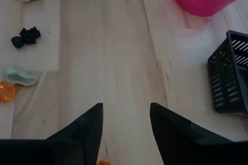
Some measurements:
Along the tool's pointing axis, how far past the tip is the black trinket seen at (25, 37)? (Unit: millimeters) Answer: About 98 millimeters, forward only.
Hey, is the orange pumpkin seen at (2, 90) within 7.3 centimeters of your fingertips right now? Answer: no
